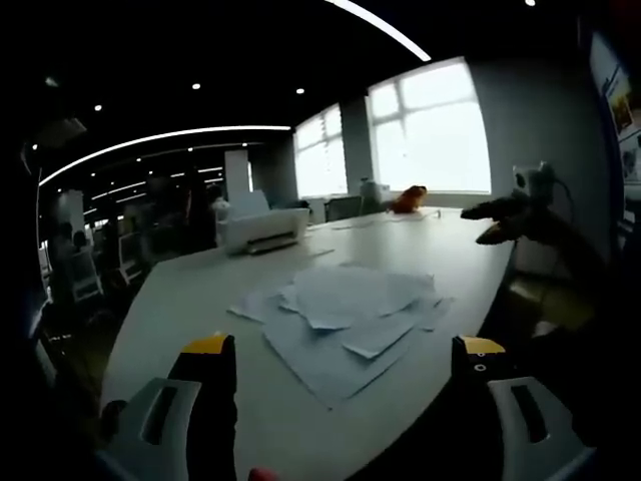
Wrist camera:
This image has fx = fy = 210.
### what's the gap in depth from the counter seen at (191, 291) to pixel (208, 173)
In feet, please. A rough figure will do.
15 ft.

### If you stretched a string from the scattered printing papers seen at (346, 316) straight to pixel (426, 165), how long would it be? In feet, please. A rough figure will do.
8 ft.

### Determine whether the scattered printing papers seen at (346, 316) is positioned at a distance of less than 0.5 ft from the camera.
Nope.

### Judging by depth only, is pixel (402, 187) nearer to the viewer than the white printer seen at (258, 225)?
Nope.

